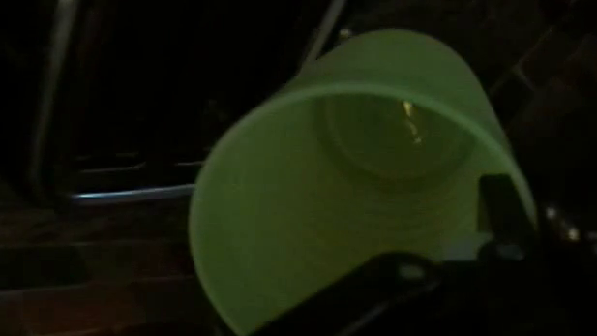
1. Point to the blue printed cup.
No blue printed cup in view, so I can't say.
2. Can you see a yellow cup?
yes
3. If I'm looking through this camera, how far away is the spot at <16, 220>? A rough figure will do.
Estimated at 25 inches.
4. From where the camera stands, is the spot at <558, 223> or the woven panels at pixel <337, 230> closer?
I don't see the woven panels anywhere in the frame.
